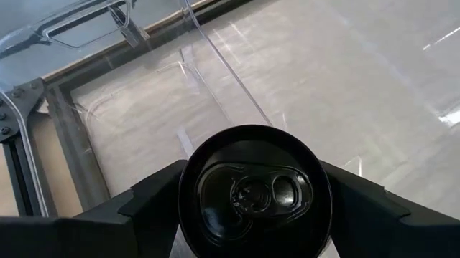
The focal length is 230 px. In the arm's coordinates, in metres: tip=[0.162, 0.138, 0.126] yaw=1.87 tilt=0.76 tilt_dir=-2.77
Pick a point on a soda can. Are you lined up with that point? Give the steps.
Soda can: pixel (255, 189)
Going straight down, the gripper lands at: (253, 171)
Offset right in the picture: about 0.000 m
Offset up in the picture: about -0.011 m
Picture right, in the arm's axes = (cos(yaw), sin(yaw)) = (cos(1.87), sin(1.87)) = (-0.295, 0.956)
Picture up, in the arm's axes = (-sin(yaw), cos(yaw)) = (-0.956, -0.295)
Move = offset right * picture right + offset up * picture up = 0.000 * (-0.295, 0.956) + (-0.011) * (-0.956, -0.295) = (0.011, 0.003) m
Goal = tip + move = (0.162, 0.138) + (0.011, 0.003) = (0.173, 0.141) m
Length of the move = sqrt(0.011^2 + 0.003^2) = 0.011 m
Lined up (within 0.02 m)? 0.011 < 0.02, so yes
